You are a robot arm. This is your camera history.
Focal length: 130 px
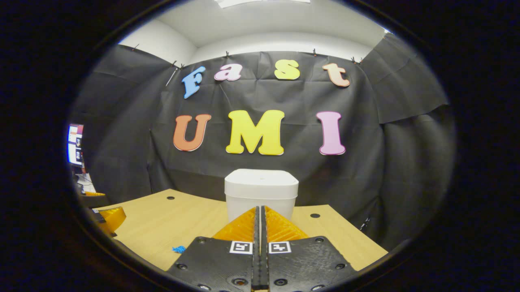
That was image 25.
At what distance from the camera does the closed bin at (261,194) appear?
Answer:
298 millimetres
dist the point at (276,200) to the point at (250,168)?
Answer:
455 millimetres
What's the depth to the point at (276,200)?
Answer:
300 millimetres
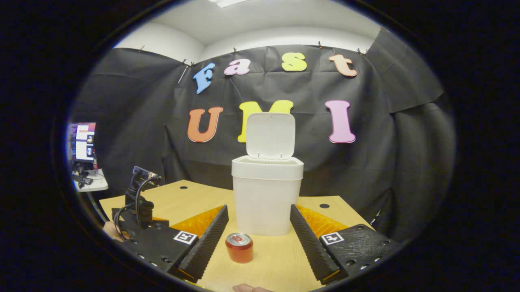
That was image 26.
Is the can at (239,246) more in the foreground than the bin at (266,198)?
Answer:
yes
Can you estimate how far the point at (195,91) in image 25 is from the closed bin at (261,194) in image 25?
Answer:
972 millimetres
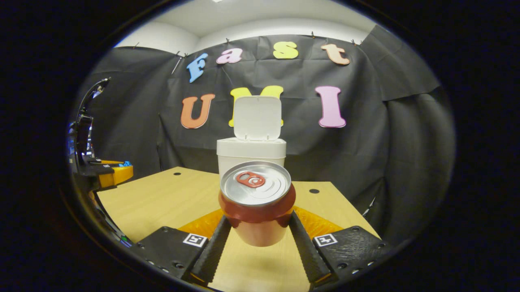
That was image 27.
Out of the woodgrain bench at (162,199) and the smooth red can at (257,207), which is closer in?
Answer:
the smooth red can
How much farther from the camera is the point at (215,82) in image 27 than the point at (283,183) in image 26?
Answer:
494 millimetres
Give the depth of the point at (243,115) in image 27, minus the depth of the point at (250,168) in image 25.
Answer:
-248 millimetres
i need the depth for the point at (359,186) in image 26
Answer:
596 millimetres
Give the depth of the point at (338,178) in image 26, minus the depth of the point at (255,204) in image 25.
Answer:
344 millimetres
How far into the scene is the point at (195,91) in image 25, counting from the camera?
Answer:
817 millimetres
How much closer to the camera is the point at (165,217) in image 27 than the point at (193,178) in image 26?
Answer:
572 millimetres
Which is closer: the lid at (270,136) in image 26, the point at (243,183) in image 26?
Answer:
the point at (243,183) in image 26
